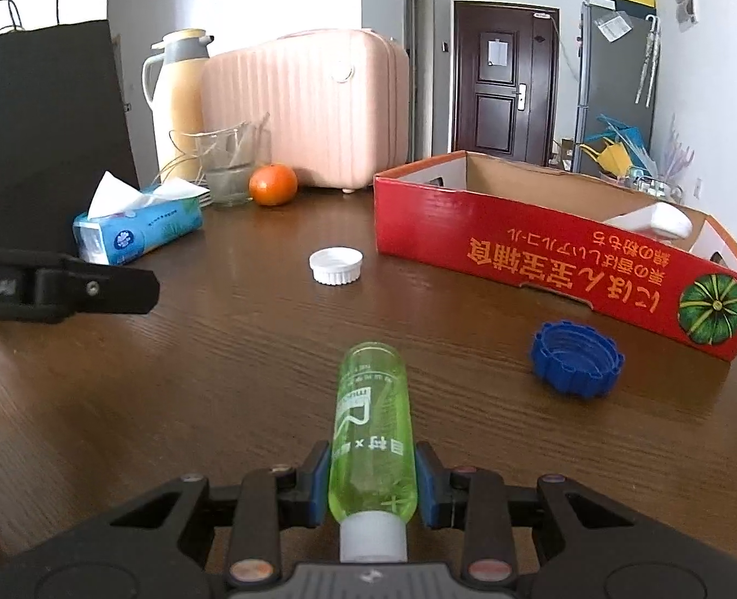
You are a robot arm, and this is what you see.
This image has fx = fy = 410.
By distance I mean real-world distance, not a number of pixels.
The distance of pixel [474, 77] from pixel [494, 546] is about 4.868 m.
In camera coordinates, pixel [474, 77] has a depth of 4.008 m.
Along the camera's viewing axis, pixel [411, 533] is 0.128 m out.
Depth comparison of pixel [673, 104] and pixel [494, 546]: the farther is pixel [673, 104].
